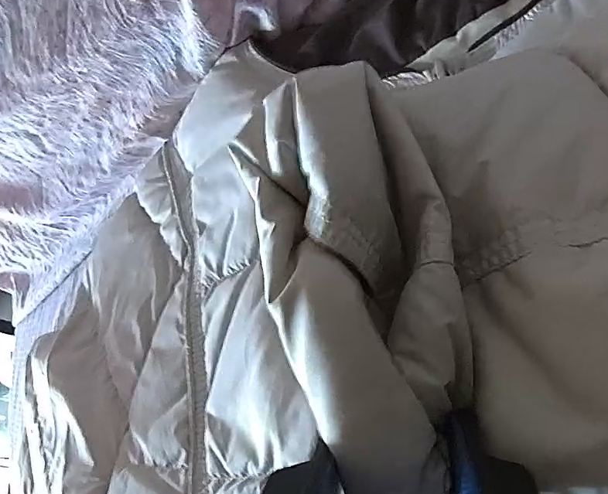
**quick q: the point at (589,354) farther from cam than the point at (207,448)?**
No.

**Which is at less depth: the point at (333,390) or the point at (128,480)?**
The point at (333,390).

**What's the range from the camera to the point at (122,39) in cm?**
Around 25.0cm.

